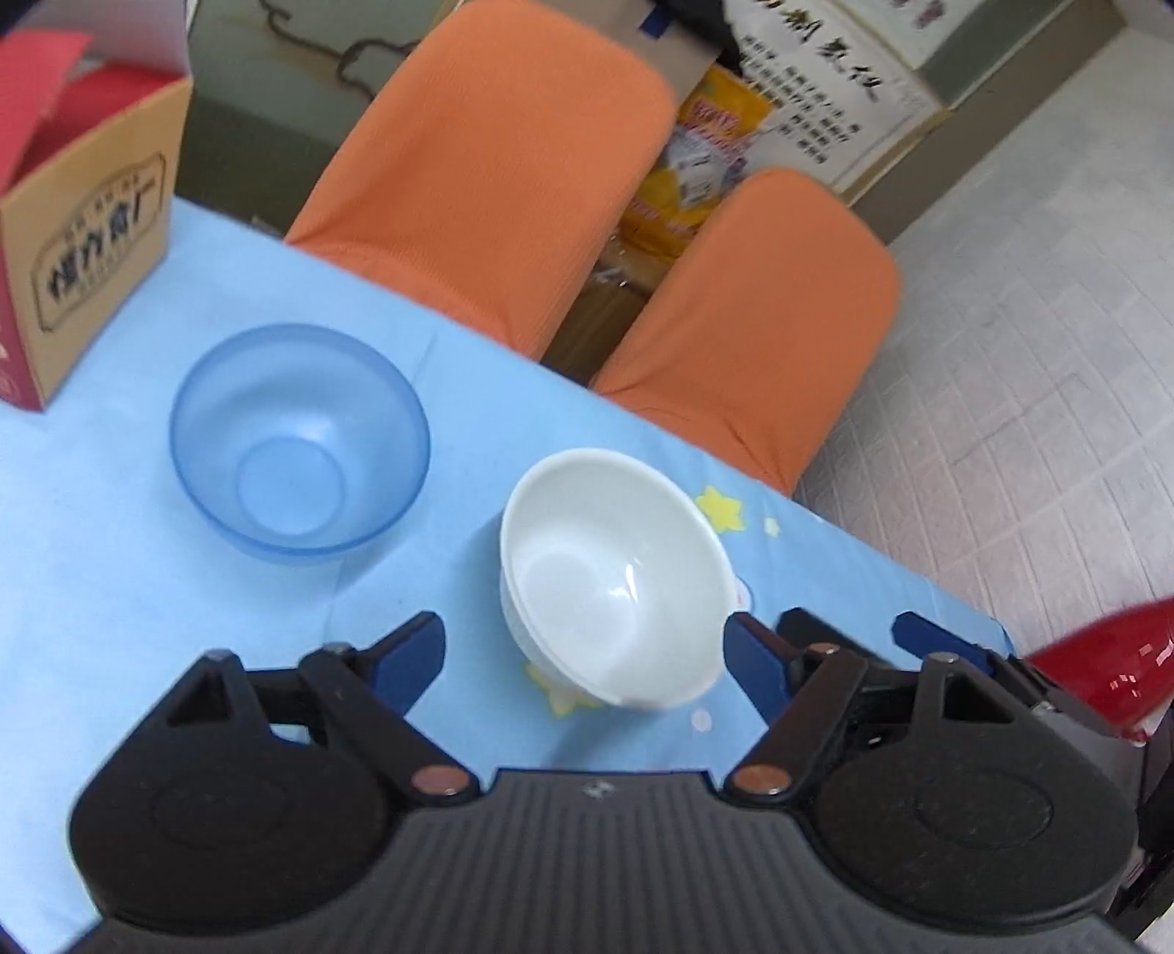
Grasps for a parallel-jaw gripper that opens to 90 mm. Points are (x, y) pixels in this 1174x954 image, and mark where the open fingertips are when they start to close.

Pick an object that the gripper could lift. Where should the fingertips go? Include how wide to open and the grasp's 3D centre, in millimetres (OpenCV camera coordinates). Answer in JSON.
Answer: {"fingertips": [[349, 476], [435, 490]], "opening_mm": 38, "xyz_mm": [-88, -2, 215]}

